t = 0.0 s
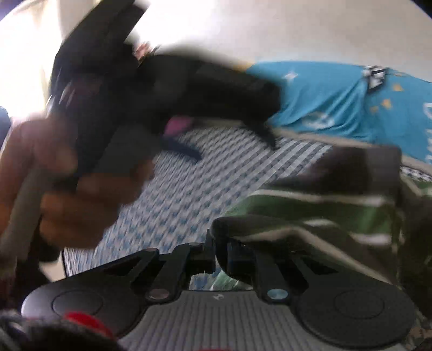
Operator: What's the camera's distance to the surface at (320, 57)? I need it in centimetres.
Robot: It's roughly 39.0 cm from the lens.
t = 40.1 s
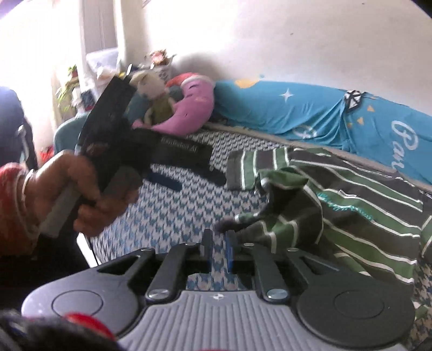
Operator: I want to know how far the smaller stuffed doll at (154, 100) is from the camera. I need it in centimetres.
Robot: The depth is 70.5 cm.
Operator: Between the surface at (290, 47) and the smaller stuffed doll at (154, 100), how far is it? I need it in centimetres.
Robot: I get 53.6 cm.
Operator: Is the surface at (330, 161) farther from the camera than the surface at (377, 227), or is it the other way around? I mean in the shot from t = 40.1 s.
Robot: The surface at (330, 161), it's more distant.
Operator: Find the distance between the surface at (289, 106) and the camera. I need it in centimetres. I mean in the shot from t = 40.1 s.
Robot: The surface at (289, 106) sits about 53.4 cm away.
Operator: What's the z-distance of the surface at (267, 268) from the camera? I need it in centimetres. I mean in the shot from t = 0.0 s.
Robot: Around 7.1 cm.
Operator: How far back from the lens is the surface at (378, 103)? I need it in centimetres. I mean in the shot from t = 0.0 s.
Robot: It's roughly 27.5 cm from the lens.
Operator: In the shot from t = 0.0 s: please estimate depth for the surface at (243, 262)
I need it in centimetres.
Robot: Maybe 8.3 cm.
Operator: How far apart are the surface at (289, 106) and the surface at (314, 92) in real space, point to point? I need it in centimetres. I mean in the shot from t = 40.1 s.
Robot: I get 8.8 cm.
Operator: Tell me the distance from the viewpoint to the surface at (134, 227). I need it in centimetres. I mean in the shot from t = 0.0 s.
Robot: Approximately 25.9 cm.
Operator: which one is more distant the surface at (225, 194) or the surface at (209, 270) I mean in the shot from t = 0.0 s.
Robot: The surface at (225, 194).
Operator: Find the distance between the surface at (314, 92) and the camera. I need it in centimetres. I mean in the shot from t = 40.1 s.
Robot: It's 48.0 cm away.
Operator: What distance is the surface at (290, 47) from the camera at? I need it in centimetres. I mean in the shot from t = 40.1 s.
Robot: About 52.3 cm from the camera.
